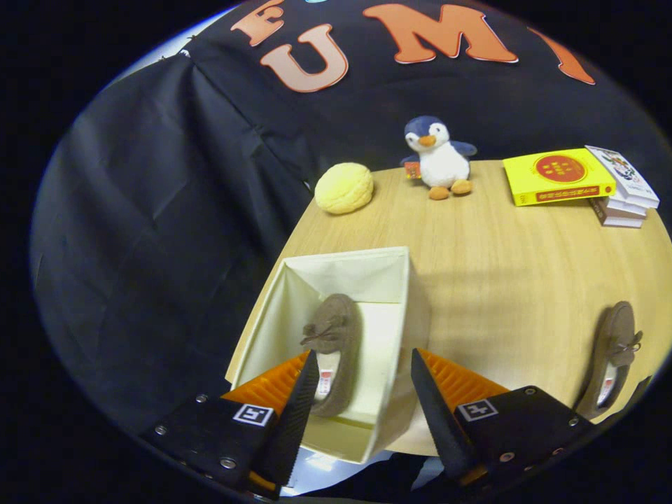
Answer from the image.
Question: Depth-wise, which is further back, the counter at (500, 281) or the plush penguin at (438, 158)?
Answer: The plush penguin

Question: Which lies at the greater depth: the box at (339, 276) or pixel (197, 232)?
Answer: Pixel (197, 232)

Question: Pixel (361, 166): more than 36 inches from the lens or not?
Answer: No

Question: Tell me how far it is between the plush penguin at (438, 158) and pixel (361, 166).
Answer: 8.3 inches

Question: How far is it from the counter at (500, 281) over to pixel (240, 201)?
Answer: 38.1 inches

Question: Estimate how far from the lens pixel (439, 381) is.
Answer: 3.6 inches

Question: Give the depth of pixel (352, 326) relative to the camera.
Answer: 13.3 inches

